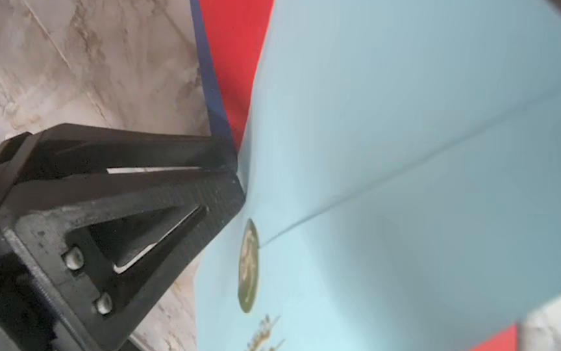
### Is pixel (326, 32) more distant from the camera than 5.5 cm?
yes

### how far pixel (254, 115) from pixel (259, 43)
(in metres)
Somewhere around 0.024 m.

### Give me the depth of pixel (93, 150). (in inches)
I'd estimate 6.8 in.

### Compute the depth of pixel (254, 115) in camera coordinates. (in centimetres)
Looks like 16.5 cm.

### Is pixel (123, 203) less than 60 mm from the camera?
no

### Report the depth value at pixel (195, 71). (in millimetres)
Depth: 187 mm.

